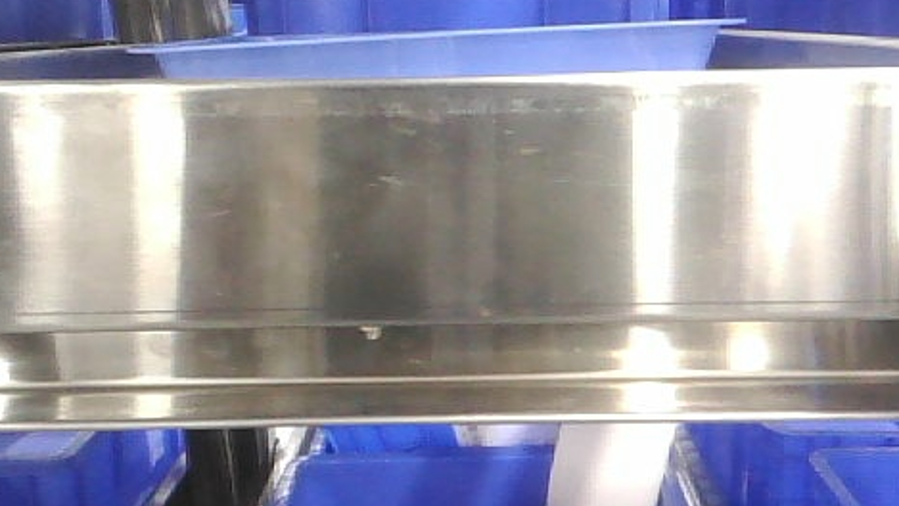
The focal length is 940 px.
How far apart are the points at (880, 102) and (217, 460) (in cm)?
111.9
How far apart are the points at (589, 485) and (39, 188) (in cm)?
66.4
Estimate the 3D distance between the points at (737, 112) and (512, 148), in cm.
6.0
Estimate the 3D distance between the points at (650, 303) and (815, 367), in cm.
7.4
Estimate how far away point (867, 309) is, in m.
0.267
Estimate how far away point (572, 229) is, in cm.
25.9
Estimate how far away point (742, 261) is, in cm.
26.1
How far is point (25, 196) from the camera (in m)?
0.257
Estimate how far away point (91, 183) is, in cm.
25.6
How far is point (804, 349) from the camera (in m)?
0.301
